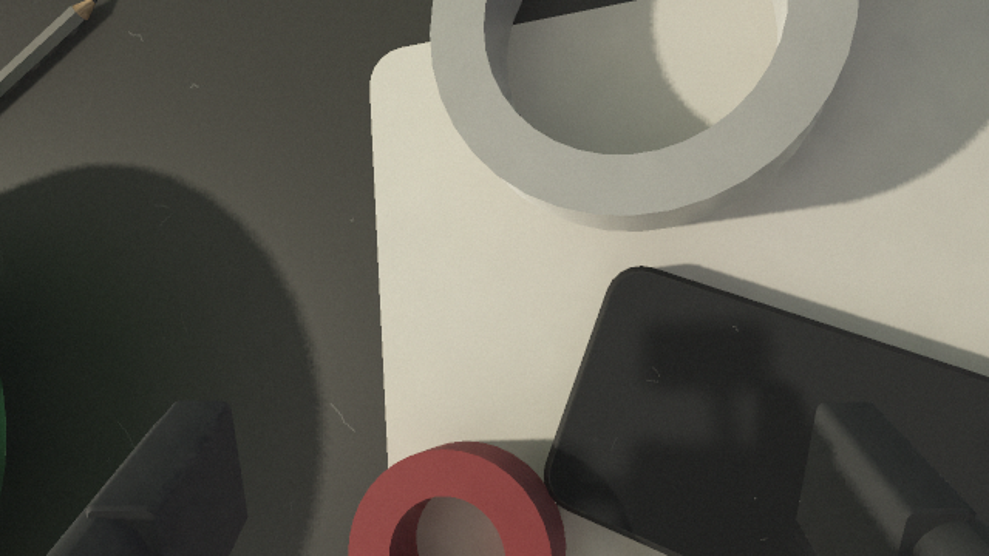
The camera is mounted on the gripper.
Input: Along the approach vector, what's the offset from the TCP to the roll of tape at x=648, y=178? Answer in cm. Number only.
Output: 6.8
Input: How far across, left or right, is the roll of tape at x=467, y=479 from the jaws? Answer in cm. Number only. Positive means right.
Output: -1.2
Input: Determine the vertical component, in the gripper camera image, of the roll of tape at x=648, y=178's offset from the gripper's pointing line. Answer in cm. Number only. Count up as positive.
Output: 3.4
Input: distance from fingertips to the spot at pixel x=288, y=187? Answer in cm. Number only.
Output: 14.3
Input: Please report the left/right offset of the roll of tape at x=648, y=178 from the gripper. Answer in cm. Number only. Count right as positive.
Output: 3.2
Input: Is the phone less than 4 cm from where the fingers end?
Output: no
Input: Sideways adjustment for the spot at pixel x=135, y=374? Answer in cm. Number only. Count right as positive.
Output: -12.7
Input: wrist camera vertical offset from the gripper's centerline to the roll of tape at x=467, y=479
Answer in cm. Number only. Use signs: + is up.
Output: -4.1
